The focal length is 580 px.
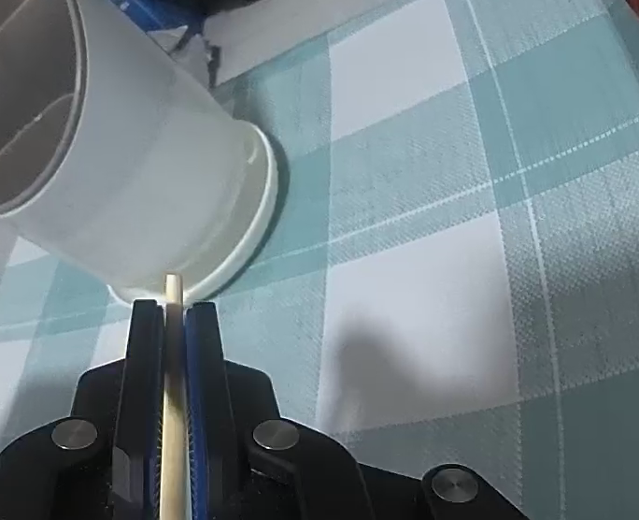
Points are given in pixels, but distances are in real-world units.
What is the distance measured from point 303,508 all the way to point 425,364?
13.2 cm

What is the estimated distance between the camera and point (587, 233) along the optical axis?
17.8 centimetres

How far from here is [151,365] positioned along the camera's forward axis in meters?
0.092

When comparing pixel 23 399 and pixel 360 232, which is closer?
pixel 360 232

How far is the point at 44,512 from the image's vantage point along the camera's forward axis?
0.058 meters

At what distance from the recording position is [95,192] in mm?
207

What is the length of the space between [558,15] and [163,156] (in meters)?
0.182

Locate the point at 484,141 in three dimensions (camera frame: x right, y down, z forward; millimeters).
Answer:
(67, -44, 221)

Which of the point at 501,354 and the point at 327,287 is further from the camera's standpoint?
the point at 327,287

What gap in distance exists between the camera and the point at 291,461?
75 millimetres

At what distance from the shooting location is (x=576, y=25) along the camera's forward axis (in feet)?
0.704

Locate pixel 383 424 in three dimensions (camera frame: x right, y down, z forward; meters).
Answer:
(0.023, 0.055, 0.190)

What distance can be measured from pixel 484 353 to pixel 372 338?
0.147ft

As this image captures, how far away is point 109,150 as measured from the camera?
202 millimetres

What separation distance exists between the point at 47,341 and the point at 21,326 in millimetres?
41

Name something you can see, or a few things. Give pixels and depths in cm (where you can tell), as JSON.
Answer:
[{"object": "utensil holder", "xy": [124, 139], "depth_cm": 20.5}, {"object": "checked desk", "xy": [582, 270], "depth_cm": 17.4}, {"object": "single pale chopstick", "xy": [173, 457]}]

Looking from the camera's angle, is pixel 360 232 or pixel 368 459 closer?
pixel 368 459

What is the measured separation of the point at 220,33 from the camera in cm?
133.5
